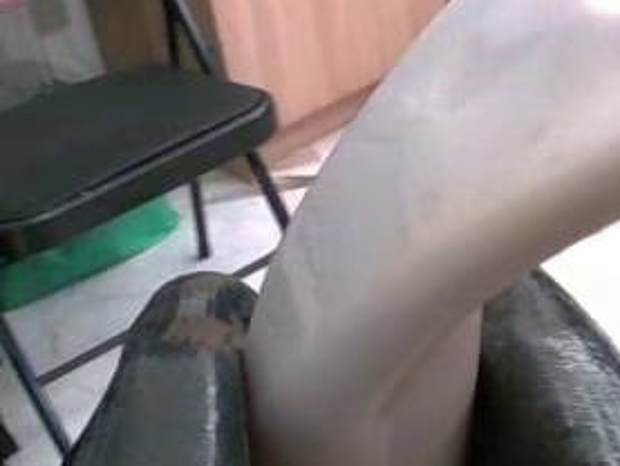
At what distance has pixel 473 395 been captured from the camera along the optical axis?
7.1 centimetres

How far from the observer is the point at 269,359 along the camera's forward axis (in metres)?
0.071

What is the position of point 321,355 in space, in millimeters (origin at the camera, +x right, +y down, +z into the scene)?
(1, 9, 66)

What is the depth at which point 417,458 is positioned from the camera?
0.069m

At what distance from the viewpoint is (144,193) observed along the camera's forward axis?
37.23 inches

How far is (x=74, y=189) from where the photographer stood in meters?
0.909

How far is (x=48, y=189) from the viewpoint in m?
0.924

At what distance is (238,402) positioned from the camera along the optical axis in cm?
7.1

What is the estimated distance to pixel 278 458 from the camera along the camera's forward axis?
70 millimetres

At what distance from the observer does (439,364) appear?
0.064 m
